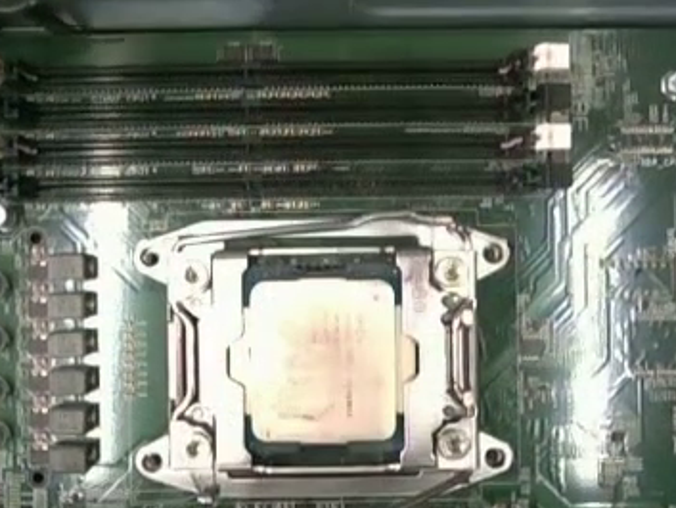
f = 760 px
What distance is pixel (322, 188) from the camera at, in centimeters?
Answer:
It's about 20.9 centimeters away.
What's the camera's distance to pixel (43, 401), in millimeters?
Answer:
Roughly 205 millimeters from the viewpoint.
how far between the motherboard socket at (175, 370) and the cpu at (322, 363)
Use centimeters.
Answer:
Somewhere around 4.0 centimeters.
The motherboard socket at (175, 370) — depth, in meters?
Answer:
The depth is 0.203 meters.
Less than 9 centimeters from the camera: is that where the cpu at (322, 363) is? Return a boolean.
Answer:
false
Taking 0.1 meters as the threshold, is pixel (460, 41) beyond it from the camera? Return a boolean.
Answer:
true
